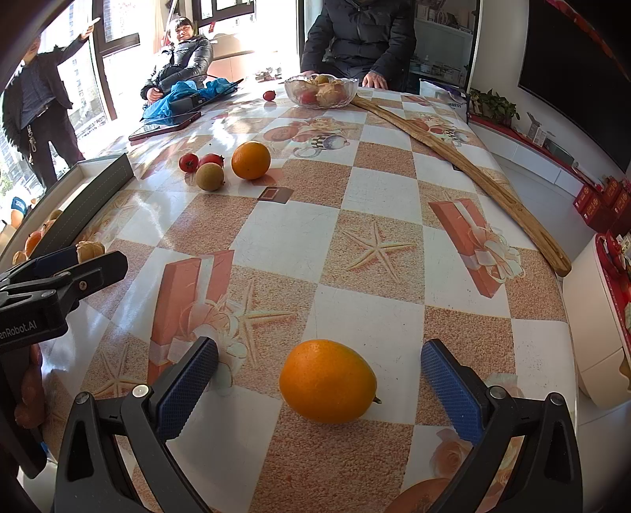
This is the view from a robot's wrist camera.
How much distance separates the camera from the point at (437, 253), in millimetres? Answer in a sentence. The range from the camera to the point at (437, 253) is 148 mm.
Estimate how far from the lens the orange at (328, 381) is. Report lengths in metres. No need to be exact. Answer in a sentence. The z-distance from the camera to the orange at (328, 381) is 0.08 m.
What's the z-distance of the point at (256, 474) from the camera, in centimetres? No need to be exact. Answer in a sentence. From the viewpoint of this photo, the point at (256, 474) is 8 cm away.
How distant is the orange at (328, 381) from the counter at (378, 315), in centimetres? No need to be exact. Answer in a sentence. Going straight from the counter at (378, 315) to the orange at (328, 381) covers 6 cm.
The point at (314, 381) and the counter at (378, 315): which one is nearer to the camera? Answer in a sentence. Comparing how far the point at (314, 381) and the counter at (378, 315) are from the camera, the nearer is the point at (314, 381).
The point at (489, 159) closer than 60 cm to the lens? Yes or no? Yes
